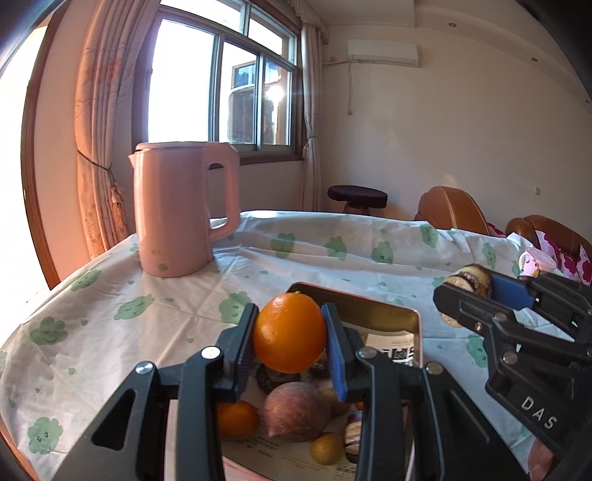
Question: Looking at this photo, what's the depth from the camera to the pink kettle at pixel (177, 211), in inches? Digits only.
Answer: 12.3

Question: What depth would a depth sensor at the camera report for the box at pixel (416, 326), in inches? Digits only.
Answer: 7.9

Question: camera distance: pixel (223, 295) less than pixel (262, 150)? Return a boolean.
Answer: True

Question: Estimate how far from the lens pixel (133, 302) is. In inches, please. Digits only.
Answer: 10.4

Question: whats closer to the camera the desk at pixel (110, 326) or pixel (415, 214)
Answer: desk at pixel (110, 326)

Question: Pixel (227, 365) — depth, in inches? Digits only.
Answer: 2.8

